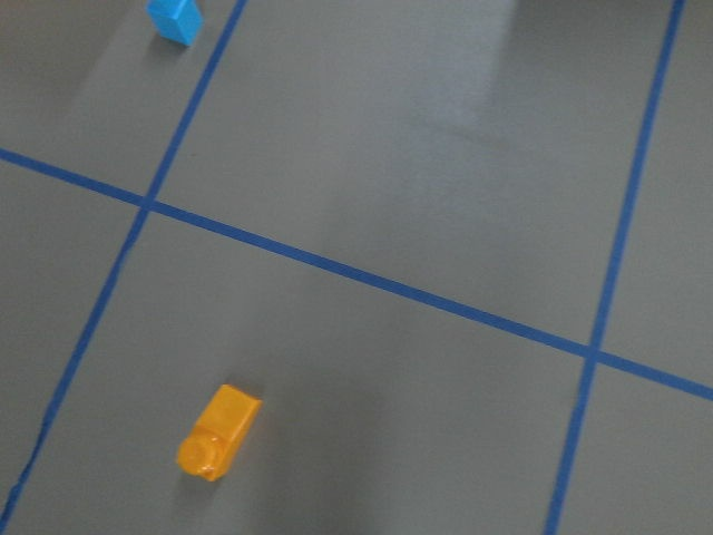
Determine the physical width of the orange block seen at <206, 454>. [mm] 38
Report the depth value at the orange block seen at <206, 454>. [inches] 14.3
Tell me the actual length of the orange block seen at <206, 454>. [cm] 6.7
